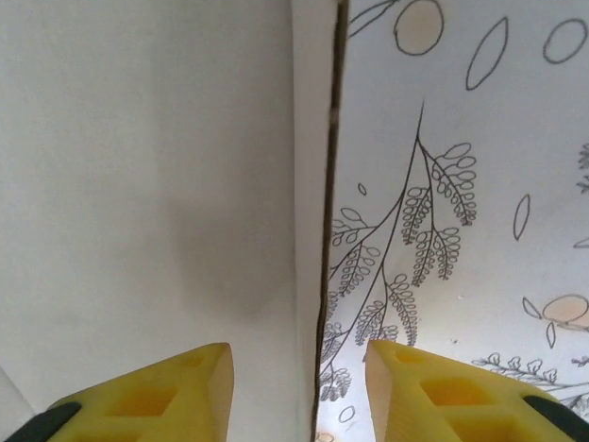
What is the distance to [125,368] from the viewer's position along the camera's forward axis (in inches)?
5.34

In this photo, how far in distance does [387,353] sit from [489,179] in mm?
42

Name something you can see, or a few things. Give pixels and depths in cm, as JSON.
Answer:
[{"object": "upright box wall", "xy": [313, 183], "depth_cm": 7.9}]

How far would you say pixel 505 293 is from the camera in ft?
0.28

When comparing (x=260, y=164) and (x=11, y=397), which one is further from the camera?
(x=11, y=397)

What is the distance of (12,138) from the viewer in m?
0.09

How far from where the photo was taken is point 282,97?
0.237ft

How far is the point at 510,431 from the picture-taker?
59 mm

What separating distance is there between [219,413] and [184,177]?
0.05 meters

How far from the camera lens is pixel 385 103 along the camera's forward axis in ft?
0.22

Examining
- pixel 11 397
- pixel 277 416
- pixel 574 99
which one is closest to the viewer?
pixel 574 99

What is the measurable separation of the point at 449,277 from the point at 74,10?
0.316 feet

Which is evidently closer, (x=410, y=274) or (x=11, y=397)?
(x=410, y=274)

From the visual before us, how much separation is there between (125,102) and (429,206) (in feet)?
0.22

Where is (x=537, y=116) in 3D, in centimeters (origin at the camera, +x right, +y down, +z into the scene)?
(4.3, -1.8, 6.4)

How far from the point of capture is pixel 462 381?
0.07 metres

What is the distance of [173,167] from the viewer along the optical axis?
8.5 centimetres

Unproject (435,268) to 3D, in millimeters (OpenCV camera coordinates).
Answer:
(33, 11, 86)
